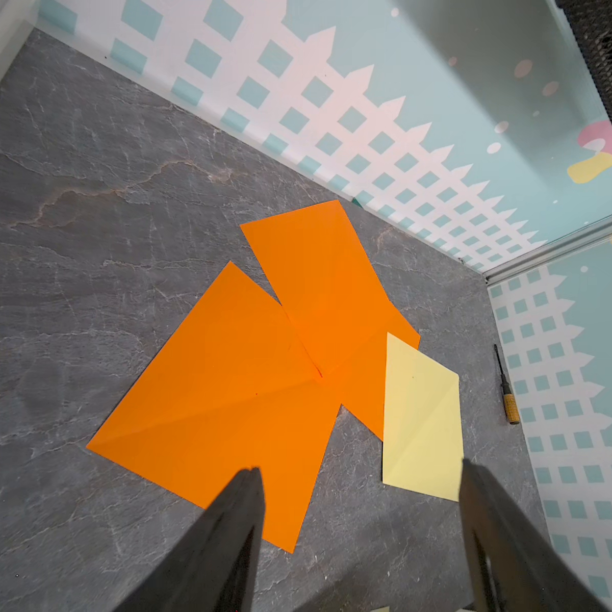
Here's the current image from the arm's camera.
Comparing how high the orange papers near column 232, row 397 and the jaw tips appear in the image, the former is higher.
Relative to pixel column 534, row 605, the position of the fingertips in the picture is higher.
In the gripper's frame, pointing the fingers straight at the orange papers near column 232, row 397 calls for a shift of 11 centimetres to the left and 13 centimetres down.
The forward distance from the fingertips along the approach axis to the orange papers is 18 centimetres.
